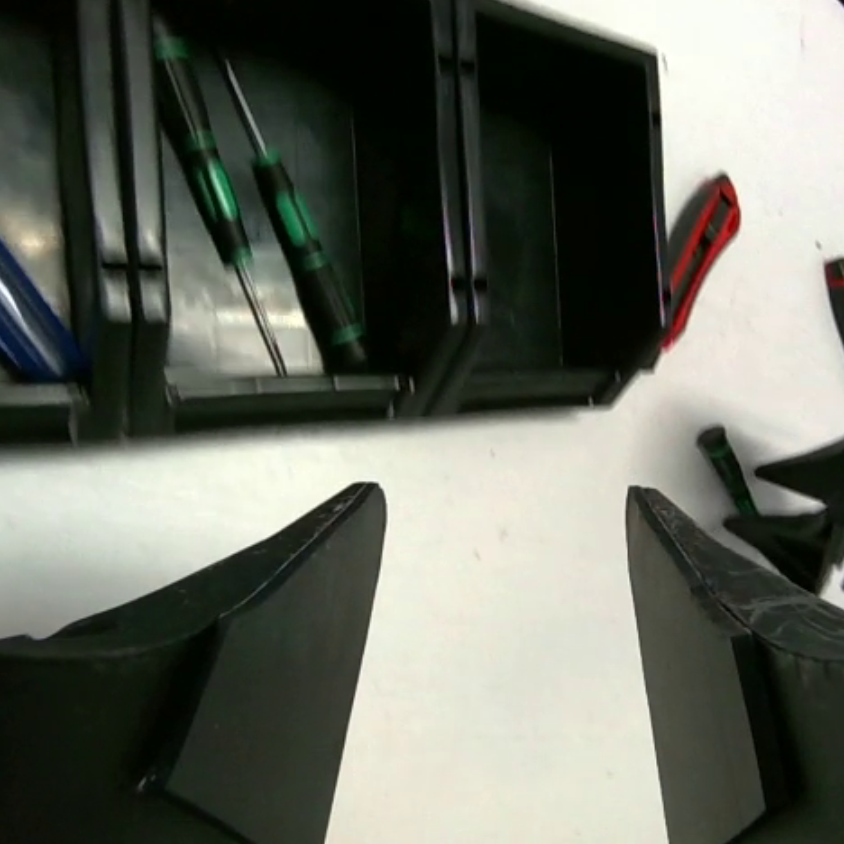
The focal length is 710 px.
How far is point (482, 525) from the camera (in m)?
0.385
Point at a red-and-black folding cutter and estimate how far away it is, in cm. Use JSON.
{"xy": [707, 226], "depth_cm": 46.8}
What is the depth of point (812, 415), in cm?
57.3
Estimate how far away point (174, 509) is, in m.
0.295
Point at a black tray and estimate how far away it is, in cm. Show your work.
Position in the image: (559, 100)
Opposite edges: (547, 405), (567, 25)
Apparent span = √((567 - 547)² + (405 - 25)²) = 381 px
True span ≈ 17.8 cm
Distance from the camera = focal length · true span / apparent span = 710 · 17.8 / 381 = 33.2 cm
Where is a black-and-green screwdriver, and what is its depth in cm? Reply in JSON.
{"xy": [177, 87], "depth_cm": 27.9}
